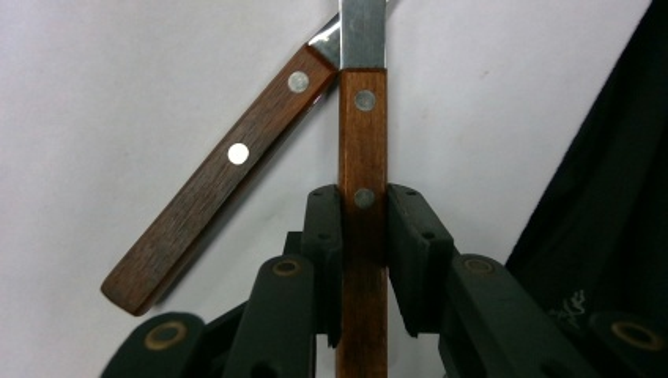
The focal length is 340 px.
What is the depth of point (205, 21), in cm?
10.3
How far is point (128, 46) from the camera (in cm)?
10.4
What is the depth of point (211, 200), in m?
0.102
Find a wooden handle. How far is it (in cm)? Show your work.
Pixel: (152, 263)
Edge pixels: (118, 304), (323, 59)
Span in pixels = sqrt((323 - 118)**2 + (304 - 59)**2) = 319 px
Real span ~ 9.5 cm
Distance = focal length * real span / span in pixels = 340 * 9.5 / 319 = 10.1 cm
